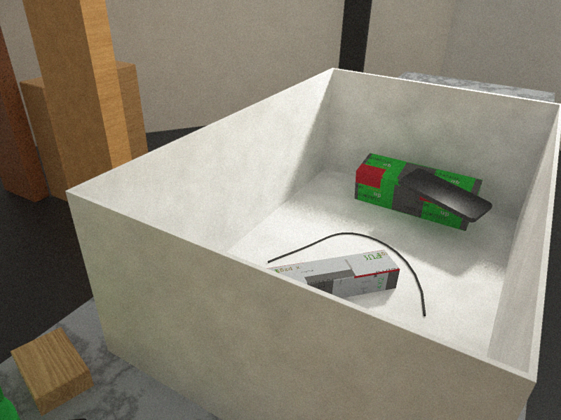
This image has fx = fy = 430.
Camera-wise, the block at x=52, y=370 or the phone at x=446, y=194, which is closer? the block
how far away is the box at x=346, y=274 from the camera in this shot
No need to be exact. approximately 23 inches
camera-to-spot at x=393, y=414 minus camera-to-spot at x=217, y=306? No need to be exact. approximately -2 inches
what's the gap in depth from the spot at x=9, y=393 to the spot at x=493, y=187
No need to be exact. approximately 13 inches
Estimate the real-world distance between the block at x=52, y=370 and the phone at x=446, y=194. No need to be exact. approximately 24 inches
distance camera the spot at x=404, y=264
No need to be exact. approximately 27 inches
